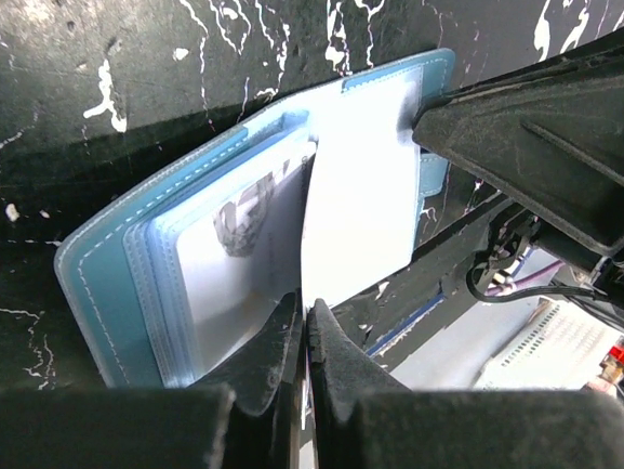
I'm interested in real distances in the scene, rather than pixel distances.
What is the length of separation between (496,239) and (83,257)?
0.320 metres

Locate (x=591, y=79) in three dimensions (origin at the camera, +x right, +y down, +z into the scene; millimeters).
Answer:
(84, -47, 141)

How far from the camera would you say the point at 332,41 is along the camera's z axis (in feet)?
0.450

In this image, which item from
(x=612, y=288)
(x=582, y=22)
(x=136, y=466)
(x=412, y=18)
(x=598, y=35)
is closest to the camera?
(x=136, y=466)

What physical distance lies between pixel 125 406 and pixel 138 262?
0.083 meters

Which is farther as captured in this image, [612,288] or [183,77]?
[612,288]

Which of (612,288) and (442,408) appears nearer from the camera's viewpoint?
(442,408)

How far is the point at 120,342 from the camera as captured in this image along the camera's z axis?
0.387 ft

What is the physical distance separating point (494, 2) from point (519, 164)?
72 mm

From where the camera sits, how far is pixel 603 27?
28.4 centimetres

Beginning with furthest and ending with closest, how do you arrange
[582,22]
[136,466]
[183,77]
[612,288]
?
[612,288], [582,22], [183,77], [136,466]

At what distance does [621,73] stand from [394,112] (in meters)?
0.070

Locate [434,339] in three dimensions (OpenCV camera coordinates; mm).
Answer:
(107, 92, 407)

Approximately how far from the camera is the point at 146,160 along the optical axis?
115 mm

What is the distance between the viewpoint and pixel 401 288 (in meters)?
0.288

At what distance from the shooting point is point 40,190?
101 millimetres

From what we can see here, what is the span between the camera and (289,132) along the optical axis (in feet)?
0.425

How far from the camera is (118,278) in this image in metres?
0.109

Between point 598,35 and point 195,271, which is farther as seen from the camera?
point 598,35

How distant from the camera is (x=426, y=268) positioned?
0.979 feet

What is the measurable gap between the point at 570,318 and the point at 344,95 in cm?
76.0

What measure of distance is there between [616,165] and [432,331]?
0.822 ft

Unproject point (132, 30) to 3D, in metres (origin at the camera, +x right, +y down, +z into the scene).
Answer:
(-0.037, -0.042, 0.097)
